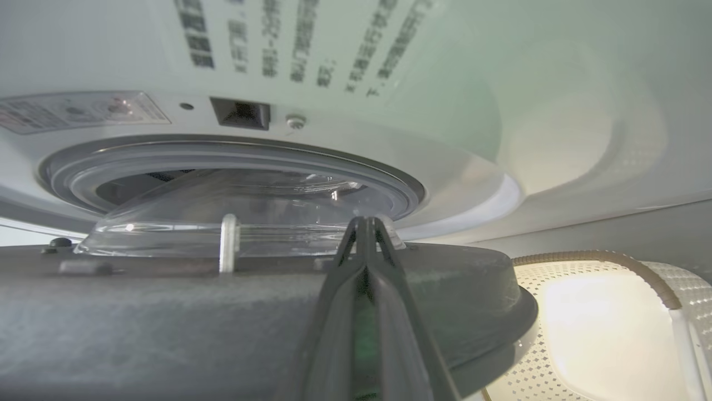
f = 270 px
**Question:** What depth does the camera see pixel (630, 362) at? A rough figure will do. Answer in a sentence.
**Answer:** The distance from the camera to pixel (630, 362) is 32 cm.

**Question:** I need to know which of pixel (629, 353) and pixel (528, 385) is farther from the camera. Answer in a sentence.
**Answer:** Of pixel (629, 353) and pixel (528, 385), the camera is farther from pixel (528, 385).

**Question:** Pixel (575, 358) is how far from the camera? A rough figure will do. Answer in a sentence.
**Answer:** The camera sees pixel (575, 358) at a depth of 38 cm.

